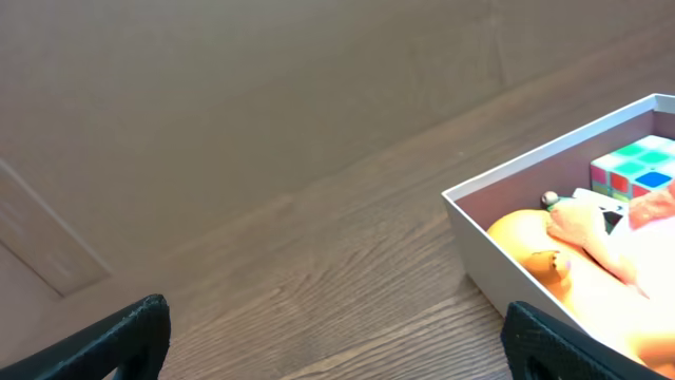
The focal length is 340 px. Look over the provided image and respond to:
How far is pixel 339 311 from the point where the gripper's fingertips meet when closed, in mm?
260

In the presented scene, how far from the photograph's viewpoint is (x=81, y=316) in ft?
1.827

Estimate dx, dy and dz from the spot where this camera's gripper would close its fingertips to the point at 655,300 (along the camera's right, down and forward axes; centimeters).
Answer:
(17.0, 2.5, 8.7)

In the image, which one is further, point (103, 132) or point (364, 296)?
point (103, 132)

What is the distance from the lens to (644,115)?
27.9 centimetres

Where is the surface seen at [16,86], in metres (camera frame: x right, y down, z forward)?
(-0.473, -0.153, 0.495)

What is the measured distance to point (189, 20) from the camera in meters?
0.497

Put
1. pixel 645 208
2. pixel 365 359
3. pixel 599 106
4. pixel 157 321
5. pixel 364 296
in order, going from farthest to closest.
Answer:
pixel 599 106 > pixel 364 296 > pixel 365 359 > pixel 645 208 > pixel 157 321

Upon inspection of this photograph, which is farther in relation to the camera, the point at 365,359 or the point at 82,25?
the point at 82,25

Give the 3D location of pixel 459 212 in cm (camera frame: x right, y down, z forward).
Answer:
(8.7, 1.6, 24.9)

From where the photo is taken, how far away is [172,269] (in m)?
0.568

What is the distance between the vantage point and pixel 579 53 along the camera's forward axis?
621 mm

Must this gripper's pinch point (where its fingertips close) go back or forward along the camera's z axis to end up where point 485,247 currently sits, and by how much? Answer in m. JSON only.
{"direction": "forward", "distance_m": 0.131}

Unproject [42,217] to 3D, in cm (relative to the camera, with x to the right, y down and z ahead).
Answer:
(-51.0, 4.6, 58.0)

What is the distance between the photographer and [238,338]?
0.367 meters

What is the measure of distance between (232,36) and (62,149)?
32.7cm

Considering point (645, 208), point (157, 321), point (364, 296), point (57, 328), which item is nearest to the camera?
point (157, 321)

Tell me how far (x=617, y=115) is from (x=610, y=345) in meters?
0.200

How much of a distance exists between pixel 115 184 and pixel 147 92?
0.561ft

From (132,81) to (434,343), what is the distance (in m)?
0.544

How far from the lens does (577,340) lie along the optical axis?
0.070 meters

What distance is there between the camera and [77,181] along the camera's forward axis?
564 millimetres

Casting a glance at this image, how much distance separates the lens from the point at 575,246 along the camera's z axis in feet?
0.733

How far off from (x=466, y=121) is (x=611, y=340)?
456 millimetres

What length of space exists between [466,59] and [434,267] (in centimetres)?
41.8

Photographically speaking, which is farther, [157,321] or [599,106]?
[599,106]

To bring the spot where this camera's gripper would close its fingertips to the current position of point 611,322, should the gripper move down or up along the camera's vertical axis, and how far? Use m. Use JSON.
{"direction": "down", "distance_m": 0.035}
